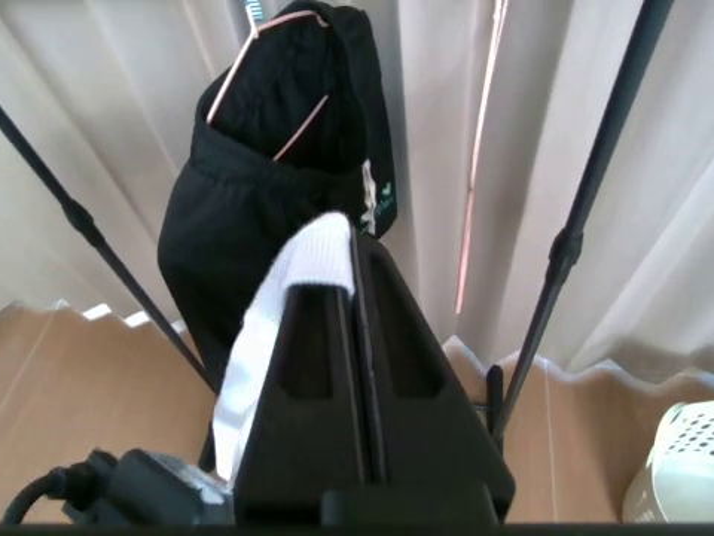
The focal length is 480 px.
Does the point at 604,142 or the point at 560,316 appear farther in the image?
the point at 560,316

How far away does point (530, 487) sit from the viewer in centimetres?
118.4

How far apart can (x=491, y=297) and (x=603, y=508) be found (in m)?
0.558

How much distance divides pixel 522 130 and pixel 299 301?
69.9 cm

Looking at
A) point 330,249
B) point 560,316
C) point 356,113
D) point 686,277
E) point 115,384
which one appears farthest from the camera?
point 115,384

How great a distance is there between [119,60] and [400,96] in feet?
1.406

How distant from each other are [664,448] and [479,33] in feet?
3.047

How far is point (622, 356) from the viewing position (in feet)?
4.240

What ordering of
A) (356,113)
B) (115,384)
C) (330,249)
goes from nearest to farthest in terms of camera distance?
(330,249) → (356,113) → (115,384)

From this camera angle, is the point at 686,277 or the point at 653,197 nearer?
the point at 653,197

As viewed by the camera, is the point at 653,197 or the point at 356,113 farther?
the point at 653,197

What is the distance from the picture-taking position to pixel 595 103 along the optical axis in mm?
660

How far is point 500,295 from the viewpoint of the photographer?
1049 mm

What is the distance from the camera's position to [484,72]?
688mm

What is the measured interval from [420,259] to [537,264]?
8.63 inches

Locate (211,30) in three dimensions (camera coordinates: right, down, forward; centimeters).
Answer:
(-21.0, -34.2, 68.2)

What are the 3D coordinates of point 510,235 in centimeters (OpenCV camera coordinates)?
(27.1, -5.7, 90.2)

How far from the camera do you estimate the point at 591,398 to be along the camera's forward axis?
4.312 ft

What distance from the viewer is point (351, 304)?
0.340 feet

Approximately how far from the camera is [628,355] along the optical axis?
127.8 cm

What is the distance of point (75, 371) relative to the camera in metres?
1.461

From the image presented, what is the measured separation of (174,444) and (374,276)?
1.404m

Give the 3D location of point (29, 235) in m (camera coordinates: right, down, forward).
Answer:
(-0.865, -0.084, 1.193)
